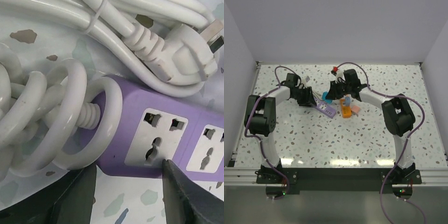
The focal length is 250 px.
What is the depth value of the purple strip at (189, 136)?
(a) 28.5 centimeters
(b) 14.7 centimeters
(b)

how far away is pixel (177, 109) from the camera in this shot
(a) 7.3 centimeters
(b) 13.5 centimeters
(c) 3.9 centimeters
(b)

Tell me the distance from the viewpoint to pixel (18, 41).
(a) 7.2 centimeters
(b) 20.6 centimeters
(c) 4.3 centimeters
(d) 12.2 centimeters
(d)

Looking at this photo, what's the depth of pixel (160, 19)?
(a) 38.2 centimeters
(b) 19.0 centimeters
(c) 13.5 centimeters
(d) 27.0 centimeters
(c)

distance from camera to pixel (126, 114)?
(a) 32.5 centimeters
(b) 12.0 centimeters
(c) 7.3 centimeters
(d) 19.8 centimeters
(b)

Tell me how far into the scene pixel (115, 210) sits, measured from the camera.
(a) 34.8 centimeters
(b) 18.3 centimeters
(b)

